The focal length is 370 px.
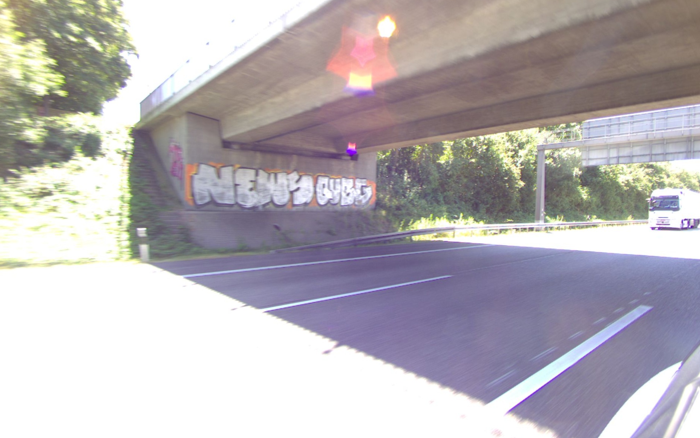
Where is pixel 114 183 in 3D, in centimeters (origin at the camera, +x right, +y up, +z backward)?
(-1052, 154, -1643)

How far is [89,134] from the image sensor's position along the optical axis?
18767mm

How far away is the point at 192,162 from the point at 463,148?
22983 mm

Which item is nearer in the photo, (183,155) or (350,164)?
(183,155)

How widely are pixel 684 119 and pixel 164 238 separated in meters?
33.6

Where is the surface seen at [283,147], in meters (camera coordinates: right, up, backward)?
(-4.20, 4.33, -23.31)

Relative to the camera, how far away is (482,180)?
3387 centimetres

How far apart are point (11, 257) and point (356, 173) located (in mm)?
18798

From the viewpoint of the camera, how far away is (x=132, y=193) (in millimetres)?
16711

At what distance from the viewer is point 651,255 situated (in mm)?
13255

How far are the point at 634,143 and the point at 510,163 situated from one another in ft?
28.2

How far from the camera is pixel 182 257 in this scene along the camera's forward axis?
12306mm

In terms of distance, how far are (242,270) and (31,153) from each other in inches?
554

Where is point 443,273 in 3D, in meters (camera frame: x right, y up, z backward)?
(2.21, -1.24, -8.91)

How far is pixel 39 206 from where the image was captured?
13276mm

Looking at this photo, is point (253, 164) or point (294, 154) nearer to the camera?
point (253, 164)

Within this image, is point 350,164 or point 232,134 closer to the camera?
point 232,134

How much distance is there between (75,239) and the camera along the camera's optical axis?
40.5 ft

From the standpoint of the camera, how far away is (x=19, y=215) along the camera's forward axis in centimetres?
1228

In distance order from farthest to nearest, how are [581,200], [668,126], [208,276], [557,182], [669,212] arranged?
[581,200] > [557,182] > [669,212] > [668,126] > [208,276]

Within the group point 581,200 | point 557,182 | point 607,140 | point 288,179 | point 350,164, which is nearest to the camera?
point 288,179

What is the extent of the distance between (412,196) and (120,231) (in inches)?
829

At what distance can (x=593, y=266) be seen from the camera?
1045 centimetres
